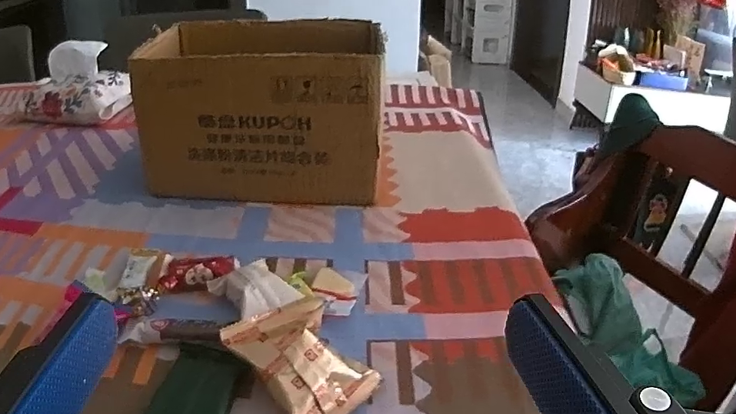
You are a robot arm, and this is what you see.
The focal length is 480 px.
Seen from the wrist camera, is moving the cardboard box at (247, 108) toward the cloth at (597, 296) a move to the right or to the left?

Right.

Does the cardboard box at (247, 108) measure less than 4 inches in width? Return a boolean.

False

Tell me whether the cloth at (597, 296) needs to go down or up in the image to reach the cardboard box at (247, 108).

Up.

